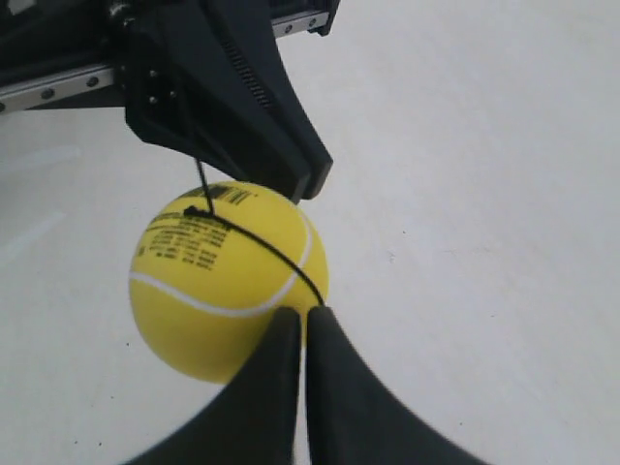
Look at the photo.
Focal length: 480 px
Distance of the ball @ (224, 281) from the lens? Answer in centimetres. Its depth is about 11.3 centimetres.
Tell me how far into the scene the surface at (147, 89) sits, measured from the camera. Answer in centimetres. Roughly 16.2 centimetres.
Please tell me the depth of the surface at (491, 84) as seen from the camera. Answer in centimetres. 44.5 centimetres.
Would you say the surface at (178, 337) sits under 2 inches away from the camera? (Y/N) N.
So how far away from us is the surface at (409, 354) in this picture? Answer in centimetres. Somewhere near 28.5 centimetres.
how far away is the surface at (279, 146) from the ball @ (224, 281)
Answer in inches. ~1.9 inches
